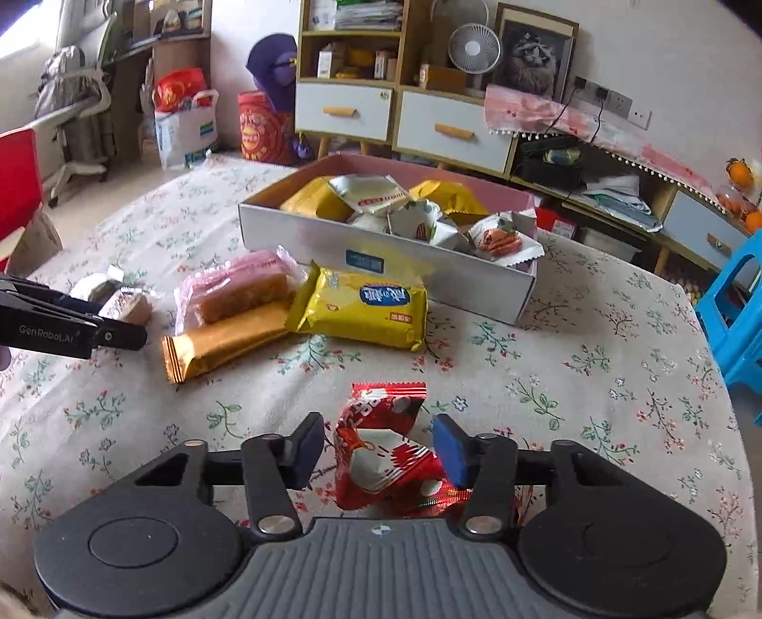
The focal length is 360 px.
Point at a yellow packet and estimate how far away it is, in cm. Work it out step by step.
Position in the image: (337, 304)
Edges: (297, 296), (426, 316)
Span in the image = sqrt((426 - 297)**2 + (316 - 296)**2) = 131 px
Actual span ~ 8.6 cm
Distance = focal length * actual span / span in the image = 360 * 8.6 / 131 = 23.6 cm
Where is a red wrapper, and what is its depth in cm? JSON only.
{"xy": [376, 458], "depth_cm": 12.5}
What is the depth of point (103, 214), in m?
1.077
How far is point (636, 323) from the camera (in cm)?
28.9
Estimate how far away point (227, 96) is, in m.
1.346
